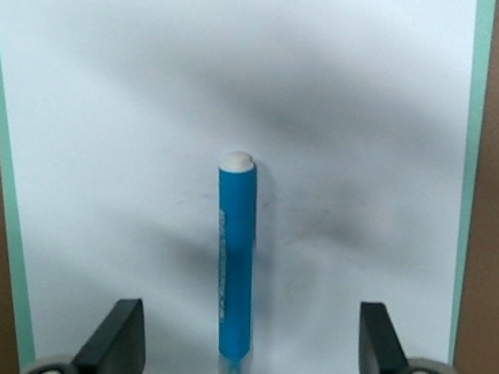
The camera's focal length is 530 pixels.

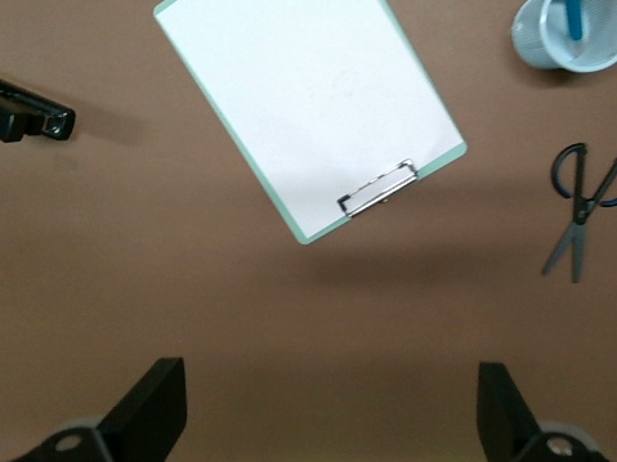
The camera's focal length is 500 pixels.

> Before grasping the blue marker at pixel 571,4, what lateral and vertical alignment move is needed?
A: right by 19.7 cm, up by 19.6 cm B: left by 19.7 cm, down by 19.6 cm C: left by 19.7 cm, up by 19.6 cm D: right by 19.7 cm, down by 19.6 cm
A
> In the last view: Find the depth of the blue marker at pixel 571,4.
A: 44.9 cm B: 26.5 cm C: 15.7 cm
A
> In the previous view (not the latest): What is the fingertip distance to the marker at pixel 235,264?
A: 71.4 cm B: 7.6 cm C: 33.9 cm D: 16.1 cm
B
